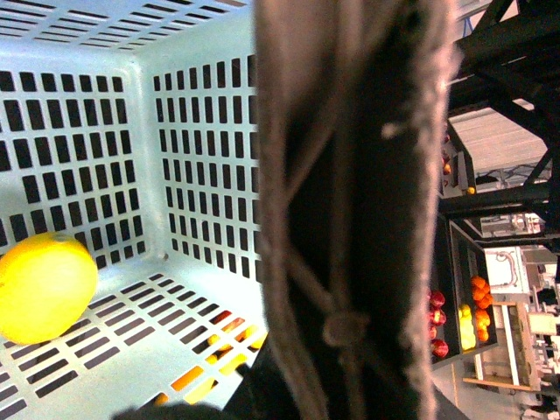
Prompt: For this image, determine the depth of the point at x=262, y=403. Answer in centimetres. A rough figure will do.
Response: 5

